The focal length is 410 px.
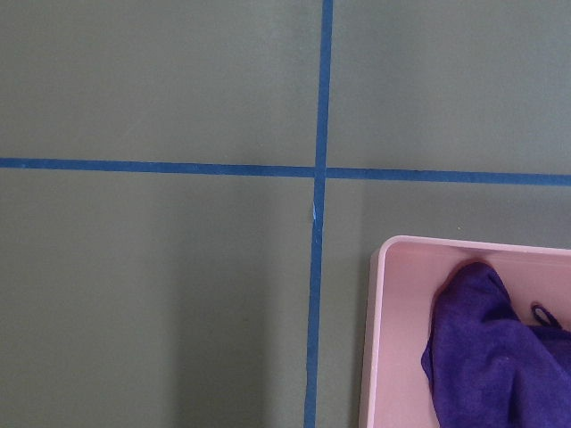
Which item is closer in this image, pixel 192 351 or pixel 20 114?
pixel 192 351

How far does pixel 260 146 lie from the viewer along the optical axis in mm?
391

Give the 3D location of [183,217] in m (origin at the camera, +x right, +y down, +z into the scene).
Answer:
(-0.098, 0.004, 0.391)

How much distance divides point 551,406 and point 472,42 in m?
0.310

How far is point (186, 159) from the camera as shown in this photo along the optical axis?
39.5 centimetres

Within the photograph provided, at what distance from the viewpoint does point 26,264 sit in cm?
39.8

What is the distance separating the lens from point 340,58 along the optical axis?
39.1cm

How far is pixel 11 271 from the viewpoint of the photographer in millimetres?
399

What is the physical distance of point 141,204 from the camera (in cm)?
39.4

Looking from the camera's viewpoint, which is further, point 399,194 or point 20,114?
point 20,114

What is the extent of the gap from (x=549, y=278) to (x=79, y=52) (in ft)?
1.605

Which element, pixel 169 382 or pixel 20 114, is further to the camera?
pixel 20 114

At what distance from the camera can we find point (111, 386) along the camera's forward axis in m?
0.385

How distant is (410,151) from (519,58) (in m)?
0.132

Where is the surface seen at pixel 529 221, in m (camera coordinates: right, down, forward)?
(0.219, 0.008, 0.371)

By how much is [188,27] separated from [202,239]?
0.681 feet

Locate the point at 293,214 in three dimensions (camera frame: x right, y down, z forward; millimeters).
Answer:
(6, 2, 385)

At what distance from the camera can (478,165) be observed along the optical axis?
37.7 cm

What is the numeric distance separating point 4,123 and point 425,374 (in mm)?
467

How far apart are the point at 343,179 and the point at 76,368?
30.8cm

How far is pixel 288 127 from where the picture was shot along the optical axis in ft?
1.280
